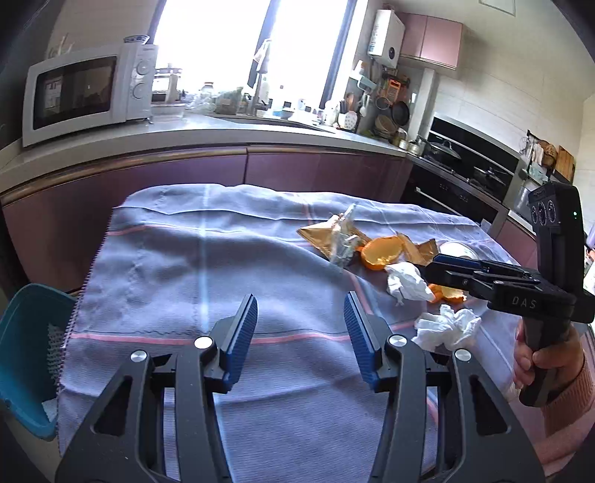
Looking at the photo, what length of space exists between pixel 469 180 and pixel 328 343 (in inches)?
67.69

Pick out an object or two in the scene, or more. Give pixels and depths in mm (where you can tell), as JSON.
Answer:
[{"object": "stove", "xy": [465, 167], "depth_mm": 1454}, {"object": "teal bin", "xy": [26, 357]}, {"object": "microwave", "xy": [86, 93]}, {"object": "blue-grey cloth", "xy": [208, 260], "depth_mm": 226}]

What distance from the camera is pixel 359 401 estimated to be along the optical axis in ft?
0.450

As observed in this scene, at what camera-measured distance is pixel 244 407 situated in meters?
0.120

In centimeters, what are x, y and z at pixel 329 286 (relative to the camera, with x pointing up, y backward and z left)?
(-5.1, -24.5, -3.2)

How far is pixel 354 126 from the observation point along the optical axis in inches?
66.49

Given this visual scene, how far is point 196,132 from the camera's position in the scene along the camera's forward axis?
0.471 meters

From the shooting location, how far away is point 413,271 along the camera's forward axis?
233mm

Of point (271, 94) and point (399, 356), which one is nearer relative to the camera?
point (399, 356)

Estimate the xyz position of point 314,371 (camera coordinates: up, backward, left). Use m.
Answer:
(-0.101, -0.155, -0.011)

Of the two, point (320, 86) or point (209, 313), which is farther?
point (320, 86)

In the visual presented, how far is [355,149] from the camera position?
101.6 cm

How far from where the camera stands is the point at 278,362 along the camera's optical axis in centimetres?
15.6

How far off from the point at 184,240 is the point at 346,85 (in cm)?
181.5

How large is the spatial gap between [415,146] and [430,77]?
2.515 feet

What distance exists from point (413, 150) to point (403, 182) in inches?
17.35

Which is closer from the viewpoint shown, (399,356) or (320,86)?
(399,356)

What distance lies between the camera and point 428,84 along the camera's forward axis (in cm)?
153.0
